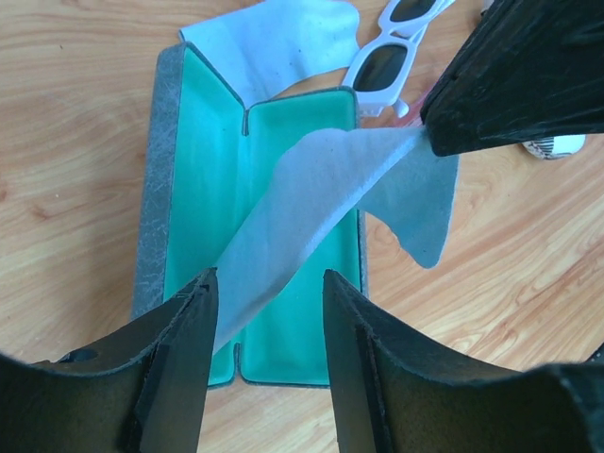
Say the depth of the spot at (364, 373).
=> Around 84 millimetres.
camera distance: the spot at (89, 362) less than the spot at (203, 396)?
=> Yes.
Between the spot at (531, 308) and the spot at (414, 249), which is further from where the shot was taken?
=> The spot at (531, 308).
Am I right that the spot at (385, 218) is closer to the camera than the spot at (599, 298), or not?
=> Yes.
